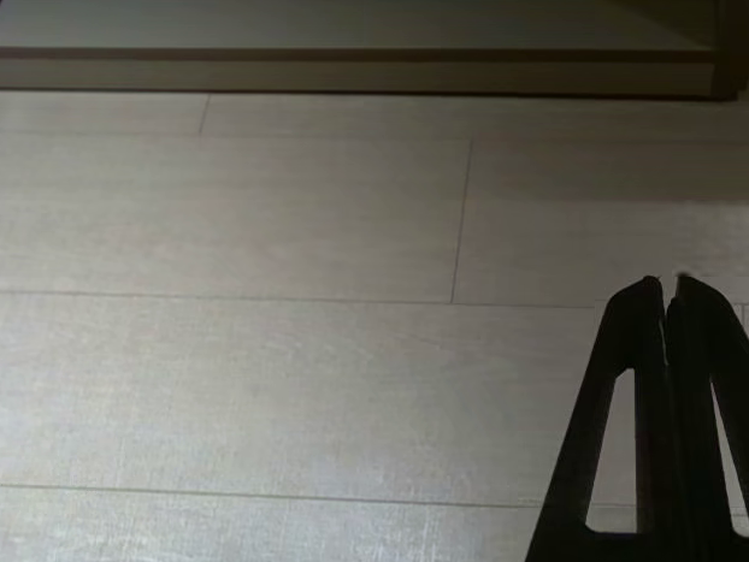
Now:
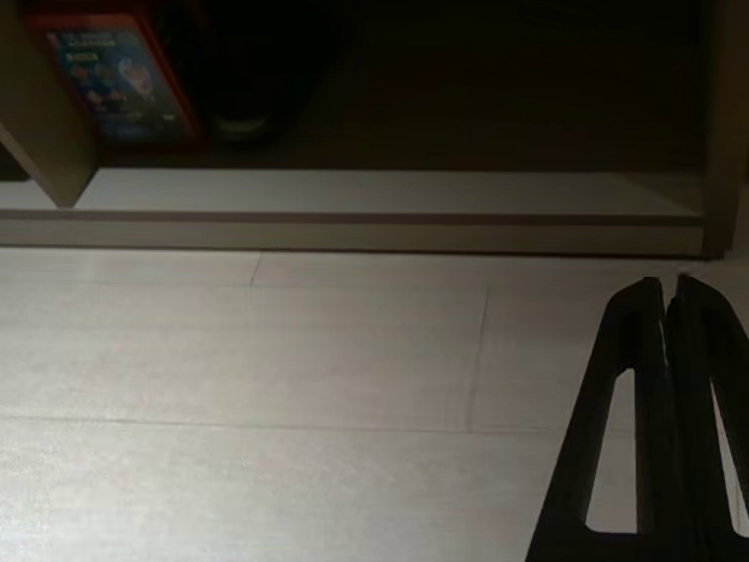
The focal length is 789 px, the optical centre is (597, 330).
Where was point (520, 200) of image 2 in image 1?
[502, 31]
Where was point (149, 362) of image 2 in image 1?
[97, 226]
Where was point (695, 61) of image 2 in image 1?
out of view
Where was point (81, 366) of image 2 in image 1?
[21, 231]
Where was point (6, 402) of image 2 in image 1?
out of view
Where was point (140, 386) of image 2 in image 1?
[89, 254]
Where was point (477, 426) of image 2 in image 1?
[462, 297]
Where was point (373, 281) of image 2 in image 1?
[339, 128]
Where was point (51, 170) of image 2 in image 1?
out of view
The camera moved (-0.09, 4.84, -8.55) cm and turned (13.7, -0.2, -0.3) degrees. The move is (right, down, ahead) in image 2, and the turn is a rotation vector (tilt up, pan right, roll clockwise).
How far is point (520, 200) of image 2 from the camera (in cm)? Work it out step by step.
Same point in image 1: (502, 31)
Lens distortion: small
With the camera's turn undone = (502, 31) rotated by (-13.7, 0.2, 0.3) degrees = (511, 232)
Shift in y = 232 - 200 = 32 px
Pixels from centre = 232 - 330 = -98 px
Depth = (focal length × move down - pixels from centre × move ahead) / shift = (789 × 4.84 - (-98) × (-8.55)) / 32 = (3818.76 - 837.9) / 32 = 2980.86 / 32 = 93.2 cm
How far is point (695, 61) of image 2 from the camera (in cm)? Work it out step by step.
Same point in image 1: out of view, so can't triangulate
Depth ≈ 106.9 cm
